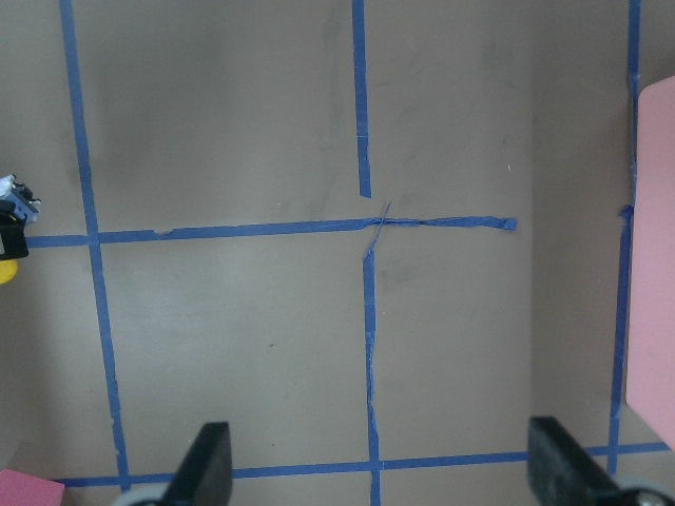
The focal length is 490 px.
Operator: I need the actual distance from the point at 273,105 to the point at 299,358, not the on-screen one.
A: 49.0 centimetres B: 104.8 centimetres C: 22.9 centimetres
Robot: C
Operator: Quick check: how far is the point at 74,116 from the point at 442,424?
A: 43.3 centimetres B: 86.2 centimetres
Robot: A
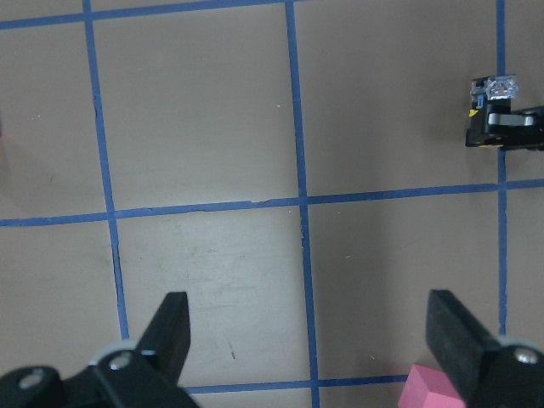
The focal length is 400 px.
Operator: I need the actual distance from the point at 263,340 to the point at 306,150, not the on-screen one.
A: 24.6 centimetres B: 12.7 centimetres
Robot: A
Operator: Quick check: how far is the point at 337,184 from the point at 344,71?
A: 53.0 centimetres B: 13.2 centimetres C: 106.1 centimetres D: 26.5 centimetres
Robot: B
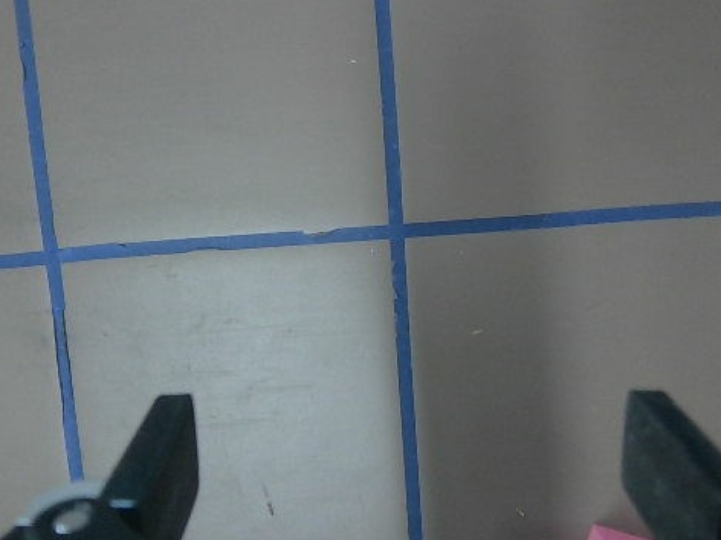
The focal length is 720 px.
Operator: I need the actual distance from the point at 541,292 to the point at 223,389, not the on-screen one.
A: 23.1 centimetres B: 12.2 centimetres
Robot: A
Operator: Quick check: how far is the point at 711,9 from the point at 177,220?
A: 175.3 centimetres B: 38.0 centimetres C: 81.6 centimetres D: 376.6 centimetres
Robot: B
